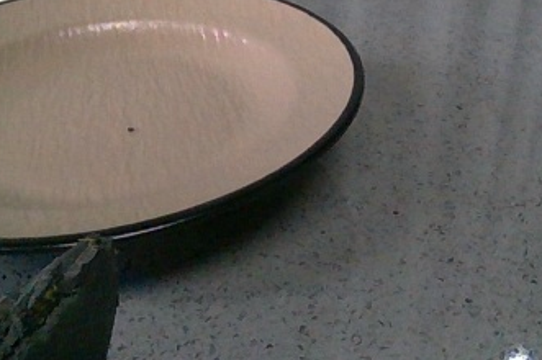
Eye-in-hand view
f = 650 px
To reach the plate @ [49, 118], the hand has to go left.
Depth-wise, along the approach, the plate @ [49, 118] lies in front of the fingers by 18 cm.
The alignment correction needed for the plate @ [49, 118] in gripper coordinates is 13 cm to the left and 9 cm down.
